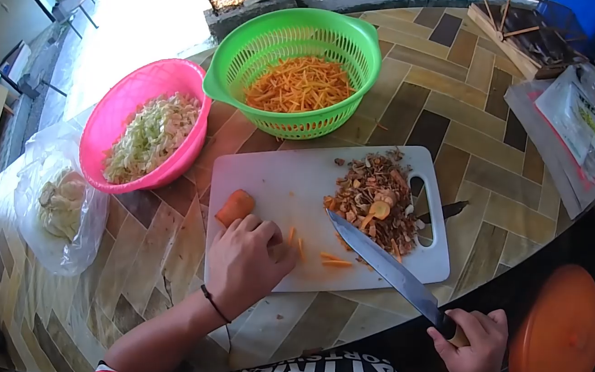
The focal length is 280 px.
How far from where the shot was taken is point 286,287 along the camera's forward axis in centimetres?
34.1

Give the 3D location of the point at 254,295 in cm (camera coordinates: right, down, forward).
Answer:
(-4.5, 11.7, 28.2)

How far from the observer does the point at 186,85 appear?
17.73 inches

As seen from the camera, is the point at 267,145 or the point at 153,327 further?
the point at 267,145

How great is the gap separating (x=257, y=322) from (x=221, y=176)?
0.701 ft

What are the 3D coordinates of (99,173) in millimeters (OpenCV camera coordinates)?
(-324, -27, 375)

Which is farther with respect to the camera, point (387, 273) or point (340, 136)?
point (340, 136)

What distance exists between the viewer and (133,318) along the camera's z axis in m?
0.33

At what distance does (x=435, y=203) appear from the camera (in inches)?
14.26

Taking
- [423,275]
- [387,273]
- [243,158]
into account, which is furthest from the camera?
[243,158]

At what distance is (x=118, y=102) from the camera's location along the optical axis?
0.43m

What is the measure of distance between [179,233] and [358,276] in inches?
10.33

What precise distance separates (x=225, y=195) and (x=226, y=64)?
19.2 centimetres

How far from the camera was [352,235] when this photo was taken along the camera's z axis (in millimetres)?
246

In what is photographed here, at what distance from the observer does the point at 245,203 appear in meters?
0.37

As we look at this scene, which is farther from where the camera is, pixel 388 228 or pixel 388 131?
pixel 388 131

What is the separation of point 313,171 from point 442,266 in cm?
22.5

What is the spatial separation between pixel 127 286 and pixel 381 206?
394 millimetres

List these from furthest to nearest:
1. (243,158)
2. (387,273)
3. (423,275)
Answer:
(243,158) > (423,275) > (387,273)

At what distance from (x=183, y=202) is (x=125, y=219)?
0.369 ft

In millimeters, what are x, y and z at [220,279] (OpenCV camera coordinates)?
(-82, 99, 278)

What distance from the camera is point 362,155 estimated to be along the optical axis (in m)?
0.40

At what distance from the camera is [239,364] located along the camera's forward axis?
0.30 metres
